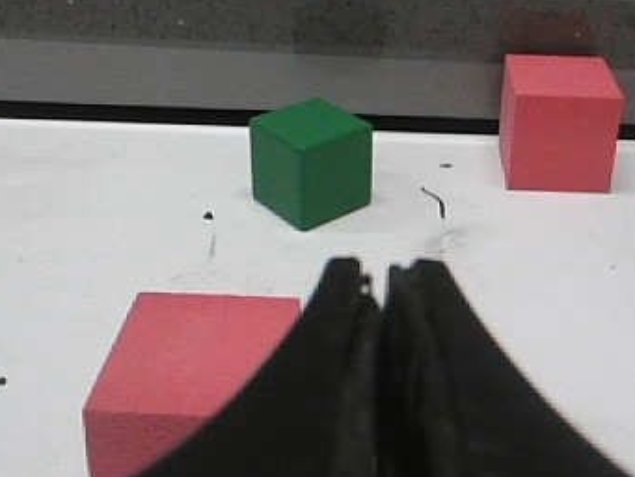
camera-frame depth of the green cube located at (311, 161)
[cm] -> 46.4
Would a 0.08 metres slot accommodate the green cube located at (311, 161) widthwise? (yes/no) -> Yes
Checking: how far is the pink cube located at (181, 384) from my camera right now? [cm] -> 28.7
